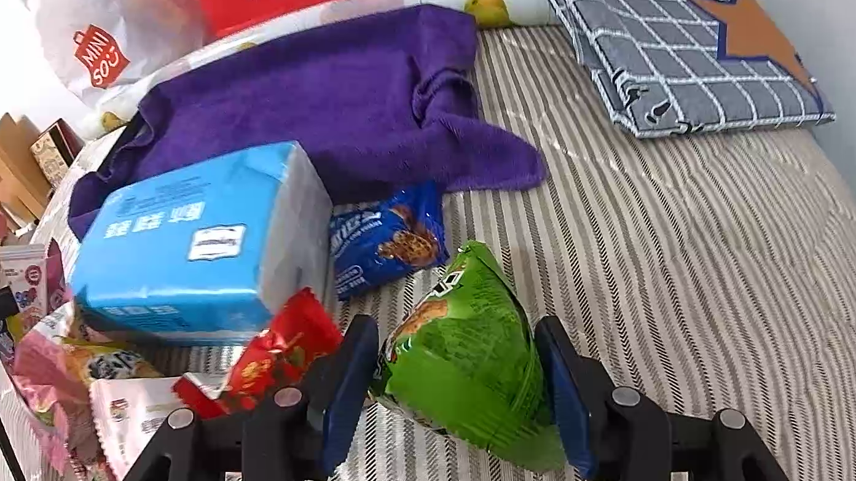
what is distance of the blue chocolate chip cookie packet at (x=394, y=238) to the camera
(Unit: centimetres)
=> 18 cm
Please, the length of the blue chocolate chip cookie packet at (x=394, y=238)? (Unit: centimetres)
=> 6 cm
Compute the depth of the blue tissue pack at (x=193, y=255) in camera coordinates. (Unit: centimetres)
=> 12 cm
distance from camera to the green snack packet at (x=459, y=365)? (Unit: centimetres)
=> 9 cm
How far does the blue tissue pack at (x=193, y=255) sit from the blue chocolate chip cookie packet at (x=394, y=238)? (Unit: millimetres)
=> 93 mm
